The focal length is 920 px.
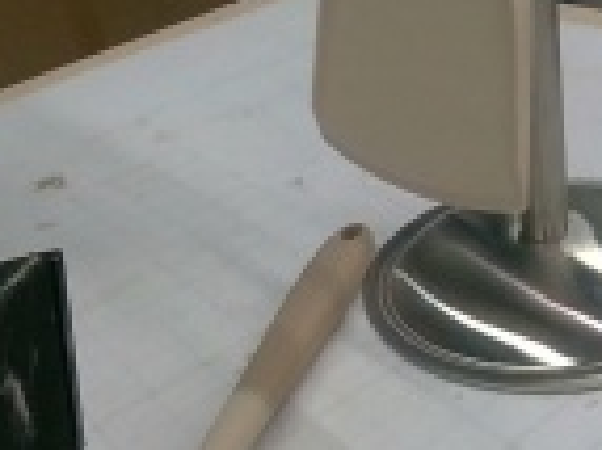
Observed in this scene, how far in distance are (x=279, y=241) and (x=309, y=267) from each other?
0.189 feet

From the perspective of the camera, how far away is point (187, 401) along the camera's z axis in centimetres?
33.8

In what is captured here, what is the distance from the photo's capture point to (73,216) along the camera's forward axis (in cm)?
49.8

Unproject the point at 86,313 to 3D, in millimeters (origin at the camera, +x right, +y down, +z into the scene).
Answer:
(-94, 39, 407)

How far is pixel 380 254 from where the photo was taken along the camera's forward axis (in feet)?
1.286

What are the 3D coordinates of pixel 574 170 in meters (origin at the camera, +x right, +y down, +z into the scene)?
(0.130, -0.026, 0.429)

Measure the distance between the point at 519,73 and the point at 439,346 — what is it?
115 millimetres

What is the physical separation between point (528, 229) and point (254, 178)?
17.6cm

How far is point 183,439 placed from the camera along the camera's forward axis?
1.050 ft

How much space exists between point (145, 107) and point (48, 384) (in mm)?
547

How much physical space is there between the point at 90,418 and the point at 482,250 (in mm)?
167

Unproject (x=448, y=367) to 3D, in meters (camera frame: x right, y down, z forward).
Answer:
(0.053, 0.051, 0.321)

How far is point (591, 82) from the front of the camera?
516 millimetres

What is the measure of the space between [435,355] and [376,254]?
0.249 ft

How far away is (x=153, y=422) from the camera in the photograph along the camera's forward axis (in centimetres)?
33.1

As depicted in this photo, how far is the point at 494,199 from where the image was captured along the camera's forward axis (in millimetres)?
272

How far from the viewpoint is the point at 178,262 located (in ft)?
1.409

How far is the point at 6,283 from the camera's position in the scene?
8.5 centimetres
